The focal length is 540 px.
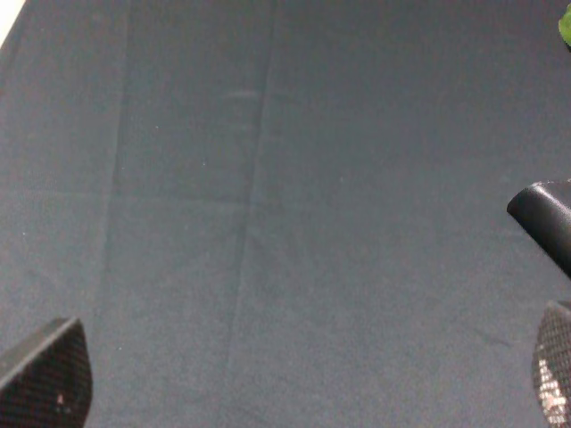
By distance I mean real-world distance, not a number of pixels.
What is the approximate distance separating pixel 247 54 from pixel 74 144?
179 mm

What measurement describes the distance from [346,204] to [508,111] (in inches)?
7.47

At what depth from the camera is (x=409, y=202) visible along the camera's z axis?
444 millimetres

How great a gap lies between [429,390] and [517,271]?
4.75 inches

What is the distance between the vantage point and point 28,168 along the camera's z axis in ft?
1.421

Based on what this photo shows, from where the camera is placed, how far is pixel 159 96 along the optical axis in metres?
0.481

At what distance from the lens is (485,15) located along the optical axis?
570mm

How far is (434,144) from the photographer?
47.7cm

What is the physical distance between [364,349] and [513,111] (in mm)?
275

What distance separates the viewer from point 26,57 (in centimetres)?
49.3

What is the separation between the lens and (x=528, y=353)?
38.5cm

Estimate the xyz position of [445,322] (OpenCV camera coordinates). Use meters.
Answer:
(0.116, 0.080, 0.393)

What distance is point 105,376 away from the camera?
35.5 centimetres

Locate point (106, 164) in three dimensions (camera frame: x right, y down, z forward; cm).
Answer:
(-14.4, -3.8, 44.0)

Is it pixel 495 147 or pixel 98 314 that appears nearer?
pixel 98 314

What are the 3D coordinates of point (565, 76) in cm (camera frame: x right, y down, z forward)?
(27.2, -13.1, 53.3)

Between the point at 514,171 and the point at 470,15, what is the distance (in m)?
0.196

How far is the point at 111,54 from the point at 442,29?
326 mm

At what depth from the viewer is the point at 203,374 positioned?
36.1 centimetres

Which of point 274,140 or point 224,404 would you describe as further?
point 274,140

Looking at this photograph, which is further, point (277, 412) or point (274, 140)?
point (274, 140)
